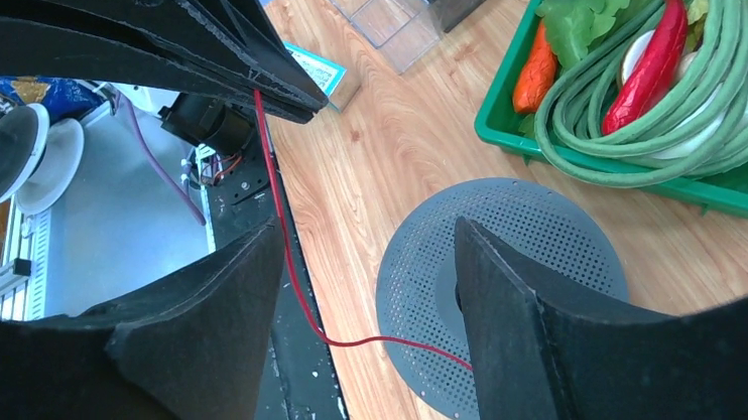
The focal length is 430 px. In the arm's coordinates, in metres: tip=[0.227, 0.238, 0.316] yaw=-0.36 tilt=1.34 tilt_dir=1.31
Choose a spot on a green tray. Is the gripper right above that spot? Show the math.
Green tray: at (745, 198)
Where the gripper would land: (491, 325)
Offset right in the picture ≈ 0.195 m
Offset up in the picture ≈ 0.068 m
Picture right, in the arm's axes = (cos(yaw), sin(yaw)) = (cos(-0.36), sin(-0.36)) = (0.936, -0.352)
Picture up, in the arm's axes = (-sin(yaw), cos(yaw)) = (0.352, 0.936)
Move = offset right × picture right + offset up × picture up = 0.195 × (0.936, -0.352) + 0.068 × (0.352, 0.936) = (0.206, -0.005) m
New position = tip + move = (0.227, 0.238) + (0.206, -0.005) = (0.433, 0.233) m
Distance to move = √(0.206² + (-0.005)²) = 0.206 m
Lined up (within 0.02 m)? 0.206 ≥ 0.02, so no
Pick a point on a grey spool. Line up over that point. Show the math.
Grey spool: at (522, 211)
Where the gripper would land: (491, 325)
Offset right in the picture ≈ 0.046 m
Offset up in the picture ≈ 0.082 m
Picture right, in the arm's axes = (cos(yaw), sin(yaw)) = (cos(-0.36), sin(-0.36)) = (0.936, -0.352)
Picture up, in the arm's axes = (-sin(yaw), cos(yaw)) = (0.352, 0.936)
Move = offset right × picture right + offset up × picture up = 0.046 × (0.936, -0.352) + 0.082 × (0.352, 0.936) = (0.072, 0.061) m
New position = tip + move = (0.227, 0.238) + (0.072, 0.061) = (0.299, 0.299) m
Distance to move = √(0.072² + 0.061²) = 0.094 m
Lined up already (within 0.02 m)? 0.094 ≥ 0.02, so no
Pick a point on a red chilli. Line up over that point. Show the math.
Red chilli: at (647, 85)
Where the gripper would land: (491, 325)
Offset right in the picture ≈ 0.158 m
Offset up in the picture ≈ 0.170 m
Picture right, in the arm's axes = (cos(yaw), sin(yaw)) = (cos(-0.36), sin(-0.36)) = (0.936, -0.352)
Picture up, in the arm's axes = (-sin(yaw), cos(yaw)) = (0.352, 0.936)
Move = offset right × picture right + offset up × picture up = 0.158 × (0.936, -0.352) + 0.170 × (0.352, 0.936) = (0.208, 0.104) m
New position = tip + move = (0.227, 0.238) + (0.208, 0.104) = (0.435, 0.342) m
Distance to move = √(0.208² + 0.104²) = 0.233 m
Lined up already (within 0.02 m)? 0.233 ≥ 0.02, so no
